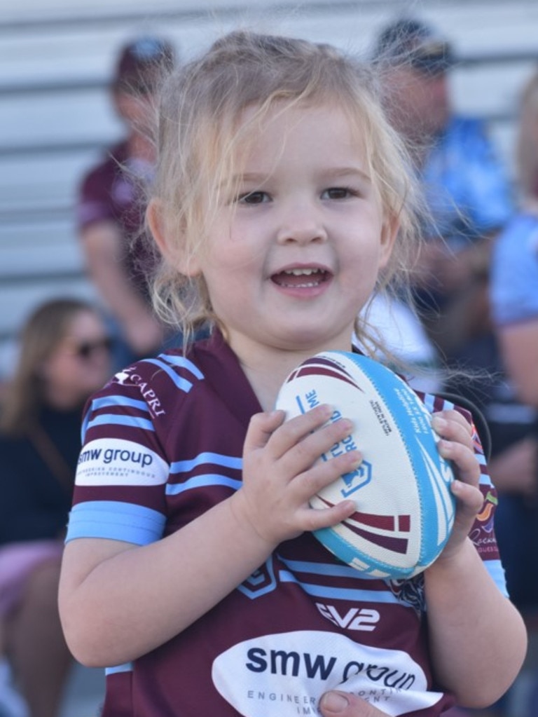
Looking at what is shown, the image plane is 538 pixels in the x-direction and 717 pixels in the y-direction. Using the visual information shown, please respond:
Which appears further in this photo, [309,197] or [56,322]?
[56,322]

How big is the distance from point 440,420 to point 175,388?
1.32 ft

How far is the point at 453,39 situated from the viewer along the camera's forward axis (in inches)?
251

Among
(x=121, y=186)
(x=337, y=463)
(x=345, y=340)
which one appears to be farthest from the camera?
(x=121, y=186)

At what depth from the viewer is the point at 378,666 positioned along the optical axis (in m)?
1.82

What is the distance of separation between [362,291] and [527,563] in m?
2.43

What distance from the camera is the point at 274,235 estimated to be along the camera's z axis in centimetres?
187

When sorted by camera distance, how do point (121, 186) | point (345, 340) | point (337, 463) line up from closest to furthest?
point (337, 463) → point (345, 340) → point (121, 186)

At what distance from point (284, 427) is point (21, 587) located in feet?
10.1

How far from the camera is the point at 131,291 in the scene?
4773mm

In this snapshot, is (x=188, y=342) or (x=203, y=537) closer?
(x=203, y=537)

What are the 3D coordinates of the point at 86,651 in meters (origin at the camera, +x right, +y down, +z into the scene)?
(-0.25, 0.40, 1.79)

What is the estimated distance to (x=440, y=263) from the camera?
16.0 feet

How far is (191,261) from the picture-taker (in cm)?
204

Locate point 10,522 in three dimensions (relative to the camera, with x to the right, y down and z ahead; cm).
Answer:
(-94, 60, 478)

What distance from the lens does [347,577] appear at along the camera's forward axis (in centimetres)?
184

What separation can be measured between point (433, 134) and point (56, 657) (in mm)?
2125

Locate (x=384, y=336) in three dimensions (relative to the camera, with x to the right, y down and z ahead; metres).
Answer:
(0.21, -0.04, 2.39)

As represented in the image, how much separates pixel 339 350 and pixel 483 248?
309cm

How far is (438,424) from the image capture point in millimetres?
1781

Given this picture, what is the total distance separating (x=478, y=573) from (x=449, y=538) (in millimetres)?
105

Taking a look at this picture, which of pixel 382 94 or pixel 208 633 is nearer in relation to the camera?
pixel 208 633

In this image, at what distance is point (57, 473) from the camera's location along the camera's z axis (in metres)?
4.79
